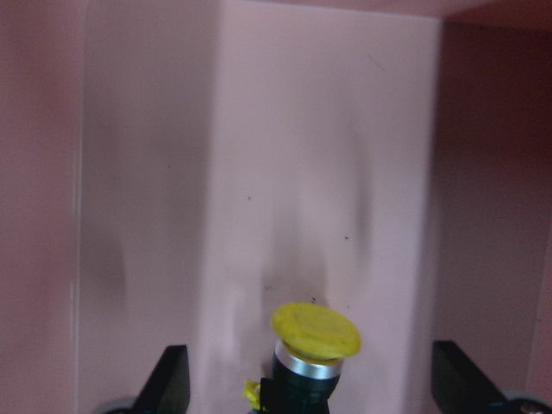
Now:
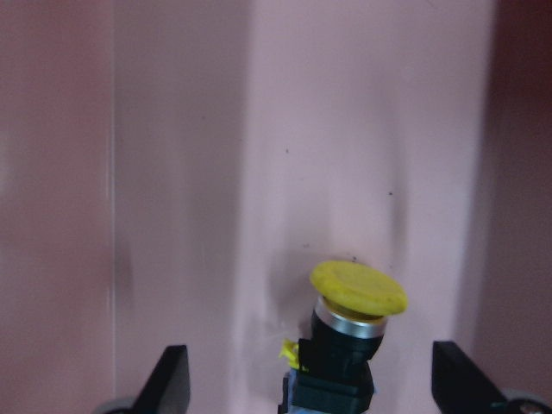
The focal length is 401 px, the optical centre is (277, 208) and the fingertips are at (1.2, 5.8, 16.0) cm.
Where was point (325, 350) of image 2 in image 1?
[284, 392]
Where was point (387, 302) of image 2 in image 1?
[341, 344]
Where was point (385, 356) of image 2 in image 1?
[344, 393]
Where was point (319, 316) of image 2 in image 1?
[278, 358]
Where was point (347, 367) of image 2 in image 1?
[305, 408]
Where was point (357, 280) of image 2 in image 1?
[314, 323]
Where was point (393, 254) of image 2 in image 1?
[350, 294]
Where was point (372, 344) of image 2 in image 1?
[329, 384]
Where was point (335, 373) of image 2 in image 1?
[295, 412]
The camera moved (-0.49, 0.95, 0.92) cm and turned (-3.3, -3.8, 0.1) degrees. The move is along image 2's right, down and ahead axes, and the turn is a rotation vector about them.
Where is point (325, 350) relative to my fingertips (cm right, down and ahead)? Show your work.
In image 1: (284, 392)
Lens distortion: small
Corrected for the turn = (284, 392) rotated by (3.3, 3.8, -0.1) degrees = (310, 365)
Parallax in x = 310 - 325 = -15 px
Pixels from centre = 310 - 277 = 33 px
Depth = (focal length * move right - pixels from centre * move ahead) / parallax = (401 * (-0.49) - 33 * 0.92) / (-15) = (-196.49 - 30.36) / (-15) = -226.85 / (-15) = 15.1 cm
Right of the camera = (x - centre x) * depth / focal length = (325 - 277) * 15.1 / 401 = 1.8 cm
Down from the camera = (y - centre y) * depth / focal length = (350 - 208) * 15.1 / 401 = 5.3 cm
From the fingertips = (right, down, depth) - fingertips = (1.8, 5.3, 15.1) - (1.2, 5.8, 16.0) = (0.6, -0.5, -0.9) cm
Is that point where the fingertips would close? yes
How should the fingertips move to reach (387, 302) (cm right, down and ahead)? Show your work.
In image 1: (341, 344)
Lens distortion: small
Corrected for the turn = (341, 344) rotated by (3.3, 3.8, -0.1) degrees = (367, 320)
Parallax in x = 367 - 387 = -20 px
Pixels from centre = 367 - 277 = 90 px
Depth = (focal length * move right - pixels from centre * move ahead) / parallax = (401 * (-0.49) - 90 * 0.92) / (-20) = (-196.49 - 82.8) / (-20) = -279.29 / (-20) = 14.0 cm
Right of the camera = (x - centre x) * depth / focal length = (387 - 277) * 14.0 / 401 = 3.8 cm
Down from the camera = (y - centre y) * depth / focal length = (302 - 208) * 14.0 / 401 = 3.3 cm
From the fingertips = (right, down, depth) - fingertips = (3.8, 3.3, 14.0) - (1.2, 5.8, 16.0) = (2.6, -2.5, -2.0) cm
Is that point where the fingertips would close? no
